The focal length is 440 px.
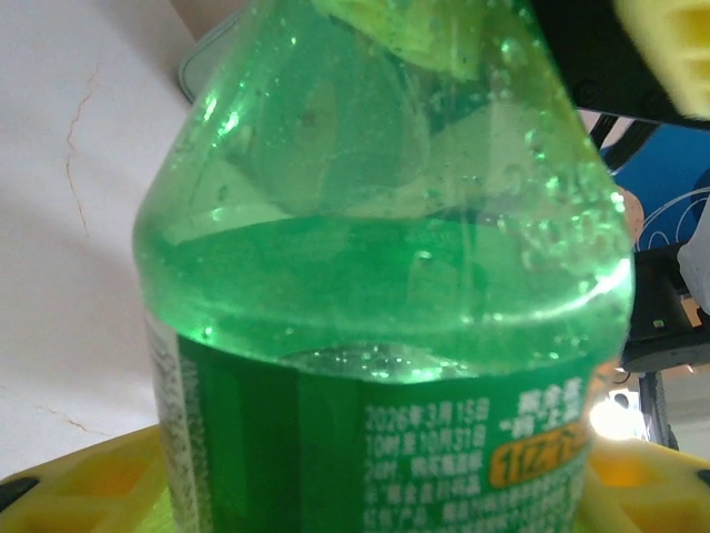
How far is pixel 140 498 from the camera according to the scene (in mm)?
61

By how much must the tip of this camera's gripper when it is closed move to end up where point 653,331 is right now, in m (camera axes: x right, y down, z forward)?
(0.251, 0.021, 0.273)

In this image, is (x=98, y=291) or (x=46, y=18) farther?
(x=46, y=18)

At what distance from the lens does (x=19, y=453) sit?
270 mm

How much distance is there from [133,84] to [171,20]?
14.4 centimetres

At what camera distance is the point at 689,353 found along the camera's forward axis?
0.361 m

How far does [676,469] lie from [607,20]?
0.096 meters

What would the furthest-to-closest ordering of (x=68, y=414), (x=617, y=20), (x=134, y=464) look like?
(x=68, y=414) → (x=617, y=20) → (x=134, y=464)

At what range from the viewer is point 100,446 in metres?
0.073

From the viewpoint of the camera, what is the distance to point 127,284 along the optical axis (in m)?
0.370

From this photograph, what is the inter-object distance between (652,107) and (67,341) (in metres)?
0.363

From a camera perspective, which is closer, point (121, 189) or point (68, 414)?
point (68, 414)

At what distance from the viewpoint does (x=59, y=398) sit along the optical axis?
298 mm

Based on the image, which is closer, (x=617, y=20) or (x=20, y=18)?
(x=617, y=20)

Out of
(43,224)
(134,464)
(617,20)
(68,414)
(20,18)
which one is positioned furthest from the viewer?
(20,18)

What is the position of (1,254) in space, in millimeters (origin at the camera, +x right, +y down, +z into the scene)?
(-242, -8, 295)

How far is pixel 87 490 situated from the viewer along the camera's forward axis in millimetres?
64

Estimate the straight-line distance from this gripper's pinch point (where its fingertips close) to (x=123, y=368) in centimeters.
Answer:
31.5

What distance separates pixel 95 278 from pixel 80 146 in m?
0.119

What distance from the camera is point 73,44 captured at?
1.307ft

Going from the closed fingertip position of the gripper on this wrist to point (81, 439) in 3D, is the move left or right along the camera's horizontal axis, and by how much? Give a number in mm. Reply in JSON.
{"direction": "left", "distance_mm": 193}

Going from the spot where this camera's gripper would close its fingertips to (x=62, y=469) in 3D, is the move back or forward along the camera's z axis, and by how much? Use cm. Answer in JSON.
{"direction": "back", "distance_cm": 2.7}

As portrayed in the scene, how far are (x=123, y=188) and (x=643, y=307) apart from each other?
47.9 cm

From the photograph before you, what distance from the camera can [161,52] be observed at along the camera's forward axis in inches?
19.66

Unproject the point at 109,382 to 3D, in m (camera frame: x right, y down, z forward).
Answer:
(-0.188, 0.089, 0.331)

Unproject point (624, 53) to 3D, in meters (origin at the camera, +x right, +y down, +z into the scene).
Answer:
(0.063, -0.050, 0.102)

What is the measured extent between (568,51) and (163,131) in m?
0.448
